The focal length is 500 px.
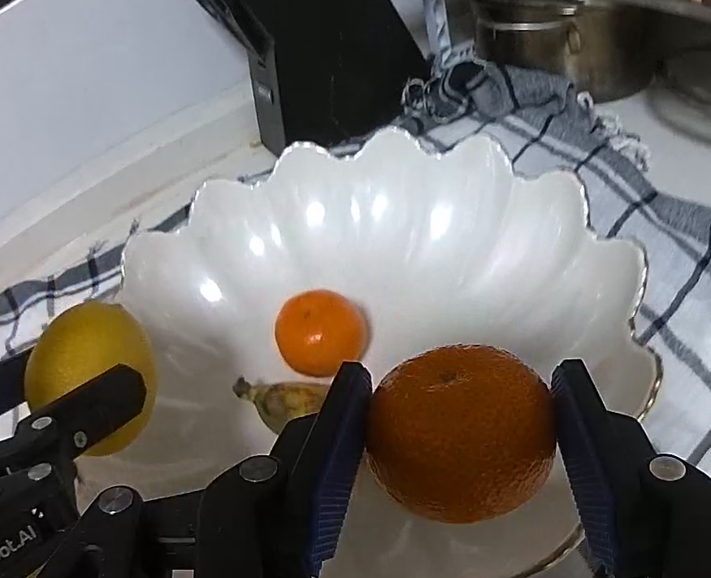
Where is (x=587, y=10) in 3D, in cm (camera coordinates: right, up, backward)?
(18.7, 23.4, -34.0)

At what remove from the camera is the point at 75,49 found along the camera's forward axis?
1.278 feet

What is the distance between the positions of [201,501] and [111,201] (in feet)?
1.578

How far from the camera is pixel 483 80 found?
40.3 centimetres

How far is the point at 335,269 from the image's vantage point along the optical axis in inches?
12.39

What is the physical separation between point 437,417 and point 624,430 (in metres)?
0.038

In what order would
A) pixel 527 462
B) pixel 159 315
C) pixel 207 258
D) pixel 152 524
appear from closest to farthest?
pixel 152 524, pixel 527 462, pixel 159 315, pixel 207 258

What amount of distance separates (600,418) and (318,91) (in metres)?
0.385

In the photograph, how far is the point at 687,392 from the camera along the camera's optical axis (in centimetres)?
19.9

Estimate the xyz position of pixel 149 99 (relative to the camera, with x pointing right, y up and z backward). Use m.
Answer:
(-0.218, 0.182, -0.455)

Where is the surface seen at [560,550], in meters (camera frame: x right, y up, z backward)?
(0.051, -0.073, -0.116)

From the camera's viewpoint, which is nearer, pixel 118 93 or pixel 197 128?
pixel 118 93

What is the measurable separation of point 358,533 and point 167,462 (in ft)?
0.340

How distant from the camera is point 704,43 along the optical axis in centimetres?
35.9

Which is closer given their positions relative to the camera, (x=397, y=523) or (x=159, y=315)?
(x=397, y=523)

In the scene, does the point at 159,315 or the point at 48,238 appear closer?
the point at 159,315

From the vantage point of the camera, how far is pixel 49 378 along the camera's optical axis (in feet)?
0.502

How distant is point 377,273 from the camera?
0.307m

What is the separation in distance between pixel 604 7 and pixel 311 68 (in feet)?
0.842

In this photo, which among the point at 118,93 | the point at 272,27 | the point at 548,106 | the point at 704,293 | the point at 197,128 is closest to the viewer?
the point at 704,293

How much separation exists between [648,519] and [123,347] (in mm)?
169

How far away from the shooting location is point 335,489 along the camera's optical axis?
0.281 ft

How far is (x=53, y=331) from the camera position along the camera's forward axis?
0.162 m
